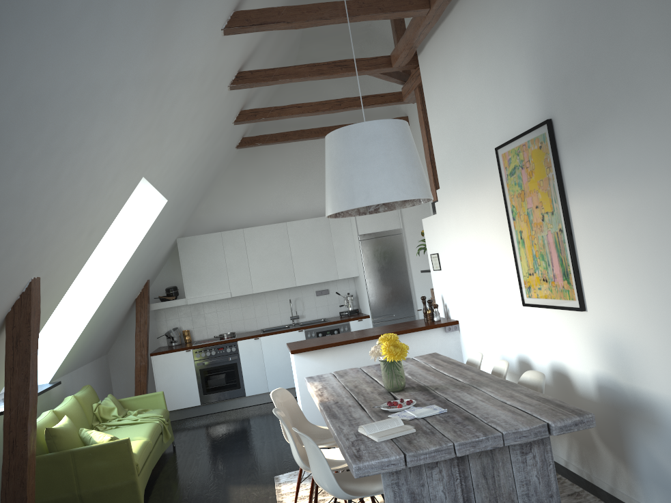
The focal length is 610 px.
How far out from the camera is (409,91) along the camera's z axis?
6415 millimetres

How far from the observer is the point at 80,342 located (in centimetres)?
627

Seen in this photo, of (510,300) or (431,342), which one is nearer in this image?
(510,300)

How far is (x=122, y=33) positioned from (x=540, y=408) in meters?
2.74

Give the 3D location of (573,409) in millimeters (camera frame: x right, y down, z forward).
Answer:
(1122, 746, 2845)

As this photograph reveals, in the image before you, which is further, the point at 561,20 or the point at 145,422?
the point at 145,422

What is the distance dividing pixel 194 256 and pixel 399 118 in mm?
3504

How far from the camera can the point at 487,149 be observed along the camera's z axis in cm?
467

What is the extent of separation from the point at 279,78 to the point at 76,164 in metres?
2.86

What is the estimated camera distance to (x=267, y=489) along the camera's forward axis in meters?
4.73

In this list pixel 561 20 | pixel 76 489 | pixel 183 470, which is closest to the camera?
pixel 561 20

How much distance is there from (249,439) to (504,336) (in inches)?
116

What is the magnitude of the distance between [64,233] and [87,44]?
1549 mm

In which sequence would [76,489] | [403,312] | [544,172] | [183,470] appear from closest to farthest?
[544,172] < [76,489] < [183,470] < [403,312]

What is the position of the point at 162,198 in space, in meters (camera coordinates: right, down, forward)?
(-1.74, -0.53, 6.08)

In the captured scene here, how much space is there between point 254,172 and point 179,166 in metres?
3.08

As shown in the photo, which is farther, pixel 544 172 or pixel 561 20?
pixel 544 172

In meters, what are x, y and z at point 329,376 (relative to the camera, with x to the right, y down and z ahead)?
(-0.05, 0.99, 4.80)

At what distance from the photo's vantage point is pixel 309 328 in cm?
817

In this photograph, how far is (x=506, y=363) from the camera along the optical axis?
4.11 meters

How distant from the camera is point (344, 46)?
8761 mm

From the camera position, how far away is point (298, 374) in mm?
5790

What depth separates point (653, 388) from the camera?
3.11m
